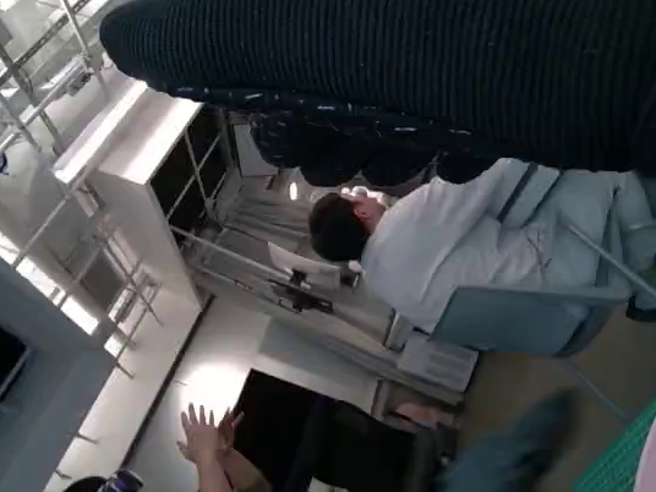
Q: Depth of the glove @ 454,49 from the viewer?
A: 0.073 meters
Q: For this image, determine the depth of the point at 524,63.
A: 0.070 meters
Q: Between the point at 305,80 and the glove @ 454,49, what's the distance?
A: 0.025 meters
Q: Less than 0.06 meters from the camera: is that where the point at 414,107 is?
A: No
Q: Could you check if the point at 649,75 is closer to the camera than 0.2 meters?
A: Yes
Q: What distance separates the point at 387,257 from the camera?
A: 1.200 meters
